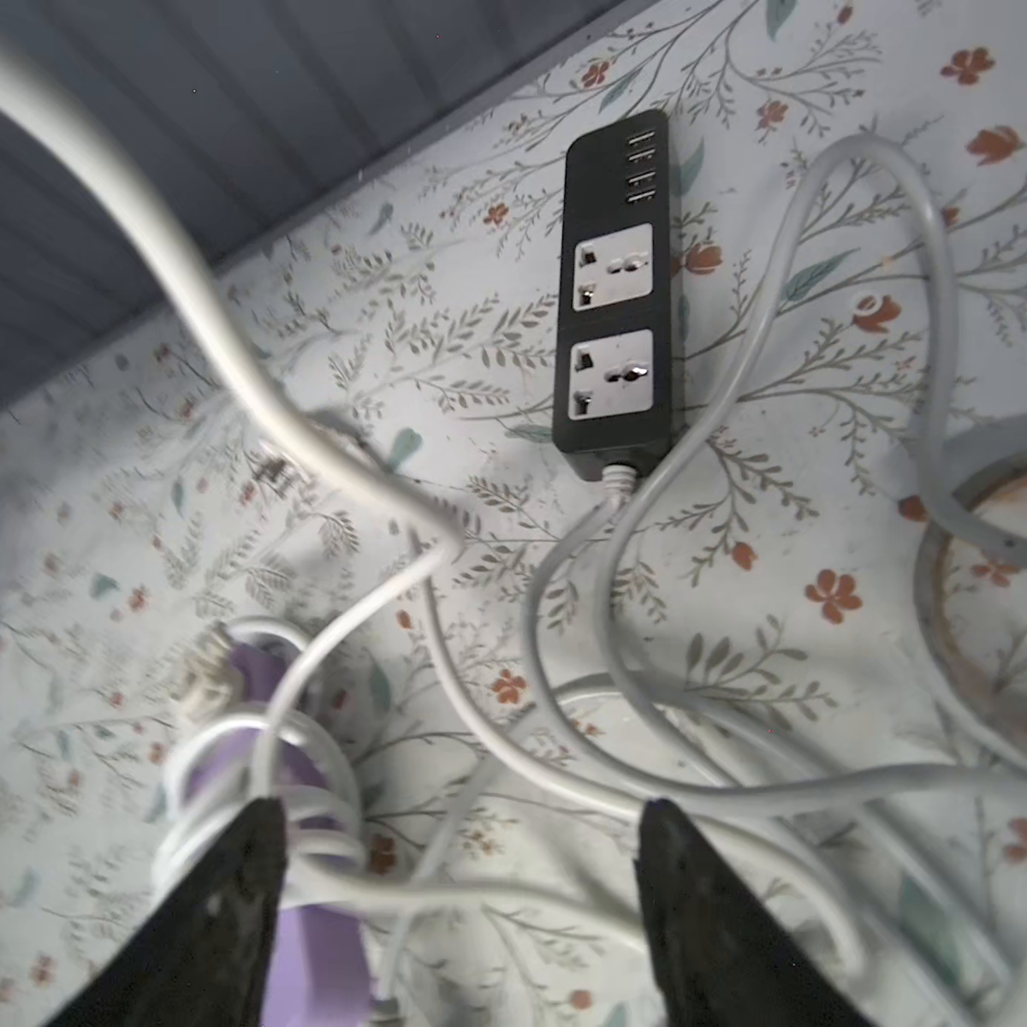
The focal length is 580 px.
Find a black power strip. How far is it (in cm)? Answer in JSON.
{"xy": [614, 323], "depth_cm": 24.1}
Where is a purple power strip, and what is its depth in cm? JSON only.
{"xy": [317, 993], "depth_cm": 18.1}
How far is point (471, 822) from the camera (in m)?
0.240
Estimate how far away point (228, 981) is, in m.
0.078
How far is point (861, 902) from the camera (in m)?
0.176
